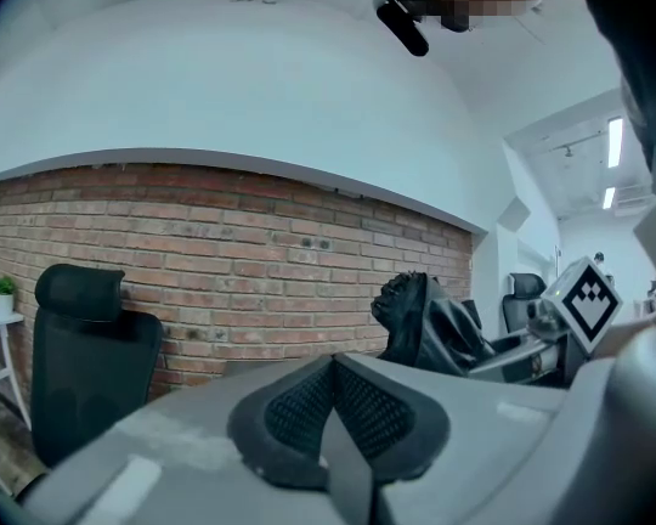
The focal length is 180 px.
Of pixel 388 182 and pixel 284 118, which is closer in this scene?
pixel 284 118

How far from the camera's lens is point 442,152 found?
0.783m

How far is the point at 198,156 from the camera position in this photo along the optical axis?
0.446 metres

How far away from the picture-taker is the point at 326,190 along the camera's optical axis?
2.283 feet

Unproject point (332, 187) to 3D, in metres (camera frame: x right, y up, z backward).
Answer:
(0.018, 0.297, -0.691)

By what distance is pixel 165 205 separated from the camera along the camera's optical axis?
1.589ft

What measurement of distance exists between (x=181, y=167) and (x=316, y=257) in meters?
0.602

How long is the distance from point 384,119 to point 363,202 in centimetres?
38.4

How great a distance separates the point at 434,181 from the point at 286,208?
2.223 feet

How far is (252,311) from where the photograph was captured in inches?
22.96

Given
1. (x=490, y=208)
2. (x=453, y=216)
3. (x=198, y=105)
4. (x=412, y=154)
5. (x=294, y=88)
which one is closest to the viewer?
(x=198, y=105)

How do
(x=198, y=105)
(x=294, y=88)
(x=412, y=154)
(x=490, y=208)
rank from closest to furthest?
(x=198, y=105) < (x=294, y=88) < (x=412, y=154) < (x=490, y=208)

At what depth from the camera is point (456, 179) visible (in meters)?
0.810

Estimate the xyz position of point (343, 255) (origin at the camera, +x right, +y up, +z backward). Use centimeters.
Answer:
(6.0, 2.6, -71.2)

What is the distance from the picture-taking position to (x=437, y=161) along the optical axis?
76.1cm

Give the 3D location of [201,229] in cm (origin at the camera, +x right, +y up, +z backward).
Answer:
(-42.4, 11.0, -53.1)

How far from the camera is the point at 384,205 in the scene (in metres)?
0.797

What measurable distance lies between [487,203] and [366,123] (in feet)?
3.156

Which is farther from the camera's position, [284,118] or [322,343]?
[322,343]

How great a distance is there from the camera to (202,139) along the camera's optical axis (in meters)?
0.416

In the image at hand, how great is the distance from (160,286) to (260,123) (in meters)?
0.625

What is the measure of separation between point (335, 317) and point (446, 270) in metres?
0.712

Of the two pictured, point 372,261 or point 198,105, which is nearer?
point 198,105
